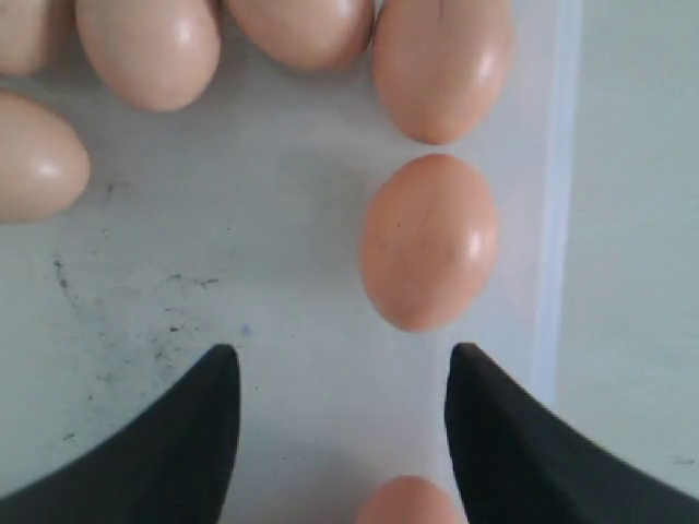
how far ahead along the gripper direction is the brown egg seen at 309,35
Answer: 2 inches
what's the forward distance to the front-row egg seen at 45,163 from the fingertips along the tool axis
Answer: 2 inches
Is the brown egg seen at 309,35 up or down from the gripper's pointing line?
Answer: up
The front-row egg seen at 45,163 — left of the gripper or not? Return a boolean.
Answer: true
